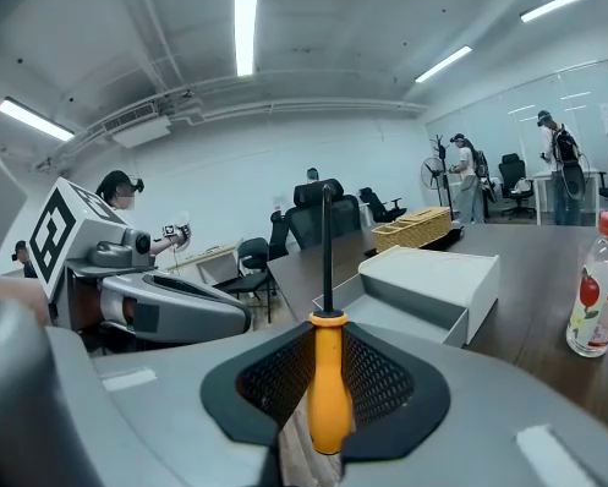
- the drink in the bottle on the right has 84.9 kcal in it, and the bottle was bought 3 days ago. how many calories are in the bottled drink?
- the drink has 84.9 kcal in it.
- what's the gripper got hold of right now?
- a screwdriver with an orange handle
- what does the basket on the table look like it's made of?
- woven wicker or straw
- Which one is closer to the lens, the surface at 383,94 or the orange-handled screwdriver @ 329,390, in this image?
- The nearer to the camera, of the surface at 383,94 and the orange-handled screwdriver @ 329,390, is the orange-handled screwdriver @ 329,390.
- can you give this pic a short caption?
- robot gripper at work in a busy office
